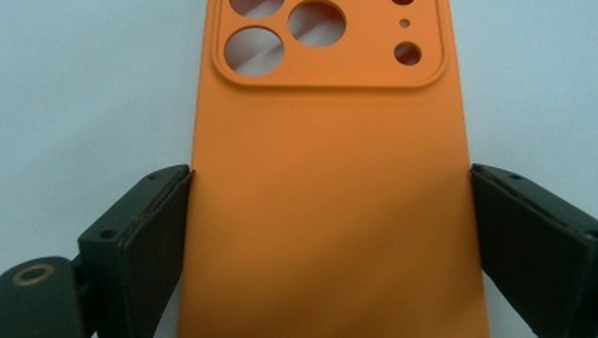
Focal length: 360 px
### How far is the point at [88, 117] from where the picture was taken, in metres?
0.112

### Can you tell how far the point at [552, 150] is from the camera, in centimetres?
11.1

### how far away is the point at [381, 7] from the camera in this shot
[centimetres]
9.7

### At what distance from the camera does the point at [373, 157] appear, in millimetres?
87

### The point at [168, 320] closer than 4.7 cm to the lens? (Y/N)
N.

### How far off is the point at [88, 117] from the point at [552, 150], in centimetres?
14.6

